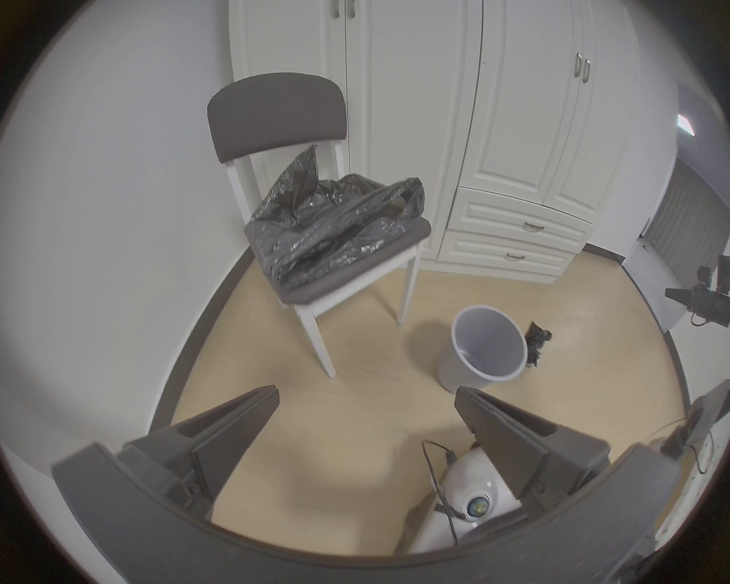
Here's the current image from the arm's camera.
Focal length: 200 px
How far into the scene is the spot at (289, 292), counting from the camera? Use cm. Reply in plain English.
Answer:
Estimated at 30.3 centimeters.
Of the spot at (383, 195) and the spot at (338, 432), which is a longer way from the camera? Reply in plain English.
Answer:
Probably the spot at (338, 432).
From the camera, how far is the spot at (230, 188)? Use cm. Reply in plain English.
Answer:
About 77.8 centimeters from the camera.
Next, the distance between the spot at (230, 188) and the spot at (336, 173). Use cm. Reply in plain English.
Answer:
About 59.1 centimeters.
Given the spot at (336, 173) and the spot at (339, 281), return the one closer to the camera. Reply in plain English.
Answer:
The spot at (339, 281), it seems.
